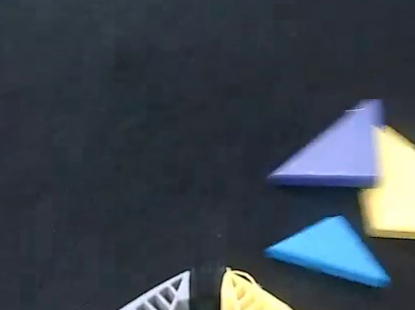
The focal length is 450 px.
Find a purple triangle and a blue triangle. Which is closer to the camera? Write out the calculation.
Purple triangle: at (330, 150), depth ≈ 20.8 cm
Blue triangle: at (330, 251), depth ≈ 18.8 cm
Comparison: 18.8 < 20.8
Closer to the camera: blue triangle
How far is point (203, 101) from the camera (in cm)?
23.5
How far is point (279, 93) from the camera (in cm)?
24.0
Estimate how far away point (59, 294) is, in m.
0.182
